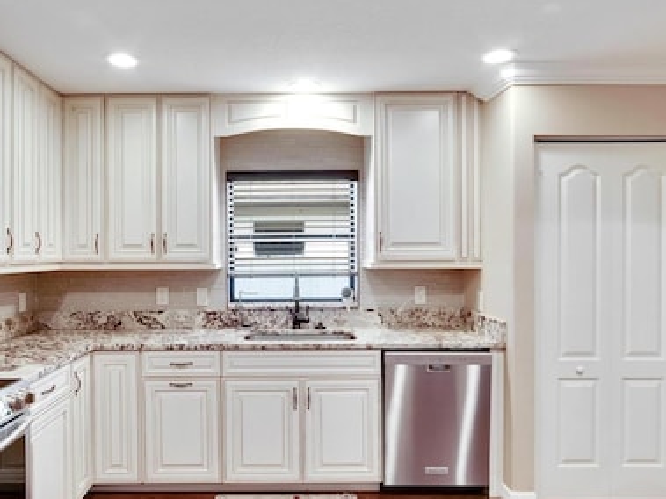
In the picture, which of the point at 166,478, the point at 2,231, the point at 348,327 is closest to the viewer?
the point at 2,231

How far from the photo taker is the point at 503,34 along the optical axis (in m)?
2.79

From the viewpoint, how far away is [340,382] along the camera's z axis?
10.9 ft

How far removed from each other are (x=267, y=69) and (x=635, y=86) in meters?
2.02

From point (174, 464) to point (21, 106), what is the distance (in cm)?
218

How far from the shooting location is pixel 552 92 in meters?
3.32

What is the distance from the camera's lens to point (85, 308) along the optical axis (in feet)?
12.5

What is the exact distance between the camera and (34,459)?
2353 mm

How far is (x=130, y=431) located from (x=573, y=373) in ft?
8.34

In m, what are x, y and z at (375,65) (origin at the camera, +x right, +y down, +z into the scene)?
(0.22, -0.99, 3.17)

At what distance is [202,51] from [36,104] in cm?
110

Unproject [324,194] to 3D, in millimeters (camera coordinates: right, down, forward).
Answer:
(-72, -386, 4065)

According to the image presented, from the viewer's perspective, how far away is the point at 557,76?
3.30 meters

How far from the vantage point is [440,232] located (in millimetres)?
3704

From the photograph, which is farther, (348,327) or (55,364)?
(348,327)

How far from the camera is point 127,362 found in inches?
127

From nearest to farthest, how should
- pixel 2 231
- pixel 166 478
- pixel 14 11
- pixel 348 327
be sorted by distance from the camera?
pixel 14 11 → pixel 2 231 → pixel 166 478 → pixel 348 327

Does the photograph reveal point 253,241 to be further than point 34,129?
Yes

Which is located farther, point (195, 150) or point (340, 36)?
point (195, 150)

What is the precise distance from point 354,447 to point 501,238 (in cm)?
148

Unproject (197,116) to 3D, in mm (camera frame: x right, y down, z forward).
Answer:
(-866, -841, 3615)

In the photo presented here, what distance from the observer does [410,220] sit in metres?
3.69

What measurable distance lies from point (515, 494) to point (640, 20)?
2446mm
